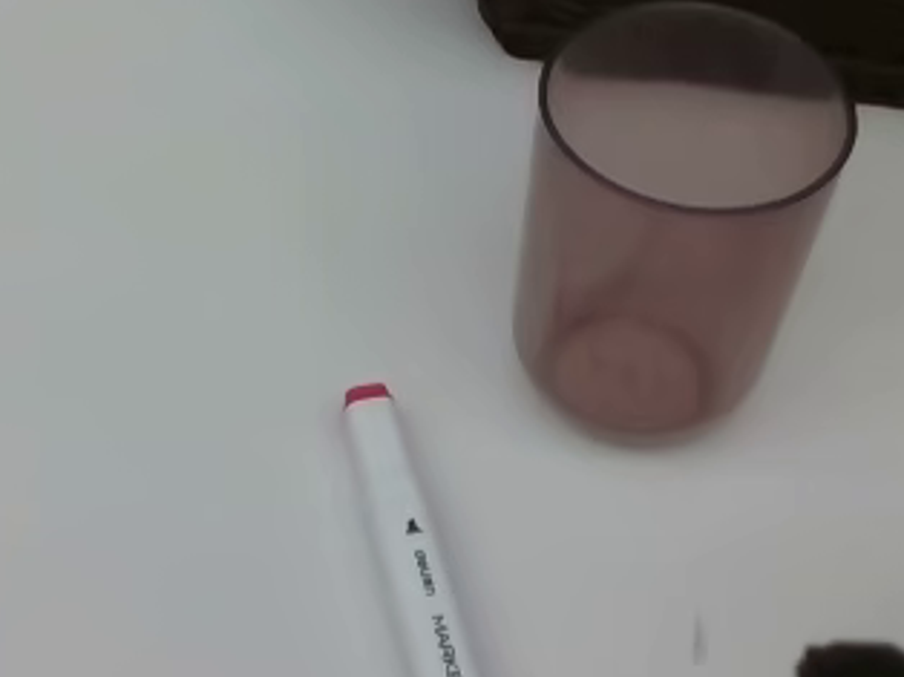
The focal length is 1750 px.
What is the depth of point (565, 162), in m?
0.353
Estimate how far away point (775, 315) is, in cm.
38.0
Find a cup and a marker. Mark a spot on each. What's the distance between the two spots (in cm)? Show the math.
Cup: pixel (686, 226), depth ≈ 34.3 cm
Marker: pixel (453, 664), depth ≈ 35.8 cm
Offset across the image ≈ 9.9 cm
Depth offset = 35.8 - 34.3 = 1.5 cm
Straight-line distance = sqrt(offset across the image^2 + depth offset^2) = sqrt(9.9^2 + 1.5^2) = 10.0 cm
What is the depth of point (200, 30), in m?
0.502
